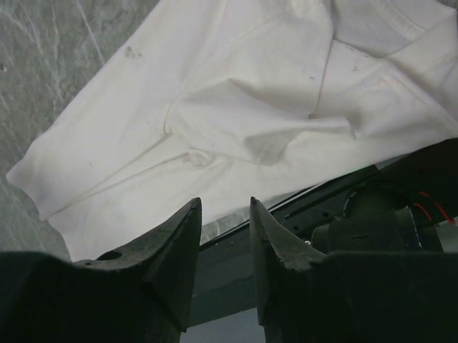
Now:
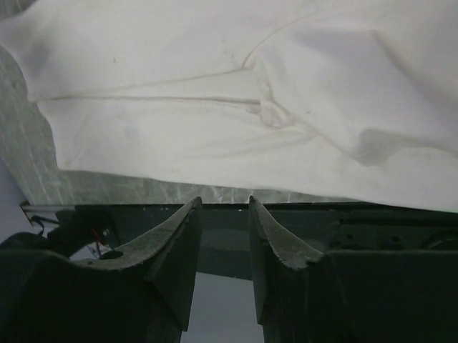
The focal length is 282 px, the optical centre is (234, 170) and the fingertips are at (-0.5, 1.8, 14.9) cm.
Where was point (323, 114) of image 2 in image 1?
[222, 142]
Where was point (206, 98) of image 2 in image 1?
[156, 165]
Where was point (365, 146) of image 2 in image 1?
[255, 151]
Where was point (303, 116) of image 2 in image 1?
[213, 149]
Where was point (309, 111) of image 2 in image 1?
[212, 143]
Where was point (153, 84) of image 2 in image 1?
[120, 170]
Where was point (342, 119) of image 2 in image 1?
[233, 140]
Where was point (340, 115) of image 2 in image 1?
[231, 138]
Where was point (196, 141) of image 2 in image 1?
[162, 200]
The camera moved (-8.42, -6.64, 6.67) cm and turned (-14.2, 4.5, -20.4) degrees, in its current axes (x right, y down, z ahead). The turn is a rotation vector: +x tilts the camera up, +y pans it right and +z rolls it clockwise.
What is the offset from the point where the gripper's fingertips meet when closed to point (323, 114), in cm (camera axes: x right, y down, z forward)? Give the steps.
Match in image 1: (222, 142)
Lens distortion: small
Corrected for the turn = (222, 142) rotated by (14.2, -4.5, 20.4) degrees = (223, 63)
Parallax in x = 223 − 323 = -100 px
Pixels from centre = 223 − 234 = -11 px
Depth = (focal length × move right − pixels from centre × move ahead) ÷ parallax = (282 × (-8.42) − (-11) × 6.67) ÷ (-100) = (-2374.44 − (-73.37)) ÷ (-100) = -2301.07 ÷ (-100) = 23.0 cm
Right of the camera = (x − centre x) × depth ÷ focal length = (323 − 234) × 23.0 ÷ 282 = 7.3 cm
Down from the camera = (y − centre y) × depth ÷ focal length = (114 − 170) × 23.0 ÷ 282 = -4.6 cm
From the fingertips = (right, down, depth) − fingertips = (7.3, -4.6, 23.0) − (-0.5, 1.8, 14.9) = (7.8, -6.4, 8.1) cm
Between the fingers? no
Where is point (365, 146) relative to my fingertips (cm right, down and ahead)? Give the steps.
Match in image 1: (255, 151)
Lens distortion: small
Corrected for the turn = (255, 151) rotated by (14.2, -4.5, 20.4) degrees = (252, 85)
Parallax in x = 252 − 365 = -113 px
Pixels from centre = 252 − 234 = 18 px
Depth = (focal length × move right − pixels from centre × move ahead) ÷ parallax = (282 × (-8.42) − 18 × 6.67) ÷ (-113) = (-2374.44 − 120.06) ÷ (-113) = -2494.5 ÷ (-113) = 22.1 cm
Right of the camera = (x − centre x) × depth ÷ focal length = (365 − 234) × 22.1 ÷ 282 = 10.3 cm
Down from the camera = (y − centre y) × depth ÷ focal length = (146 − 170) × 22.1 ÷ 282 = -1.9 cm
From the fingertips = (right, down, depth) − fingertips = (10.3, -1.9, 22.1) − (-0.5, 1.8, 14.9) = (10.8, -3.7, 7.2) cm
Between the fingers? no
